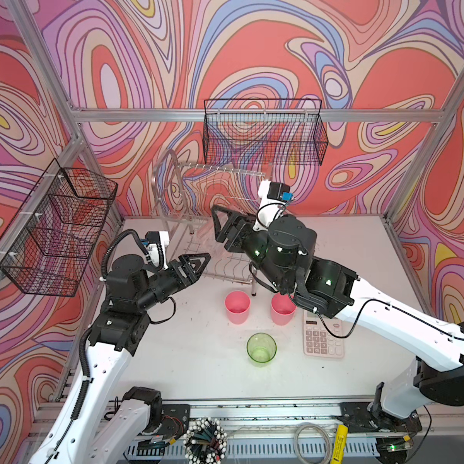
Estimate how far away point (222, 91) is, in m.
0.898
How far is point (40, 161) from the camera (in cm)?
79.2
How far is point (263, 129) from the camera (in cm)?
99.1
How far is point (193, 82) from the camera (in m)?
0.879
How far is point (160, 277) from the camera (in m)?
0.596
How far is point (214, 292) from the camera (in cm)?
97.4
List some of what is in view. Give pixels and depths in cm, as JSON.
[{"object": "bundle of coloured cables", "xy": [205, 435], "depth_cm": 60.2}]
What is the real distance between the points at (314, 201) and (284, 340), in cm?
61.8
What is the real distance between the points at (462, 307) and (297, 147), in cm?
74.7
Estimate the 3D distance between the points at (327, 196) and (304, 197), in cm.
10.0
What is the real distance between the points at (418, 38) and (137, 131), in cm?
89.5
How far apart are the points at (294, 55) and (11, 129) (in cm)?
78.2
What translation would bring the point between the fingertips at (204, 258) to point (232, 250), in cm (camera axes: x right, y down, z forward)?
7.5, -2.4, -17.8
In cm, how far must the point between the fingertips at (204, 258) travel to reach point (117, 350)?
28.3
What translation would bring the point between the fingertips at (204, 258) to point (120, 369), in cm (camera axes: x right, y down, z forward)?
-11.4, 17.6, -20.8
